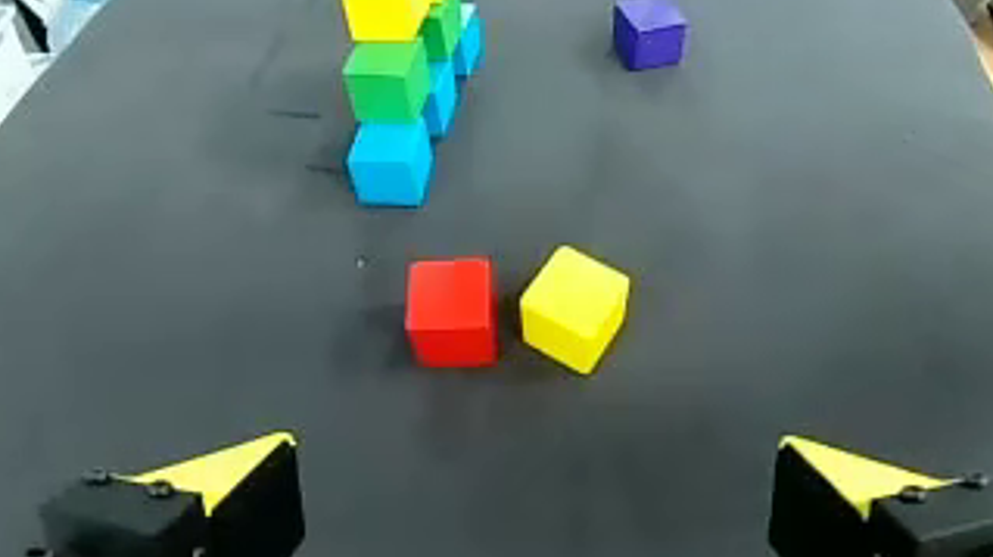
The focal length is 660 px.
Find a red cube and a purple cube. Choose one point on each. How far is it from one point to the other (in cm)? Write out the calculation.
Red cube: pixel (452, 309), depth ≈ 23.8 cm
Purple cube: pixel (645, 20), depth ≈ 34.4 cm
Difference across the image ≈ 16.6 cm
Depth difference = 34.4 - 23.8 = 10.6 cm
Total distance = sqrt(difference across the image^2 + depth difference^2) = sqrt(16.6^2 + 10.6^2) = 19.7 cm
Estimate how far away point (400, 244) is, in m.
0.293
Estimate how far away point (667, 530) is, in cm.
20.8
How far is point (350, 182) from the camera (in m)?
0.318
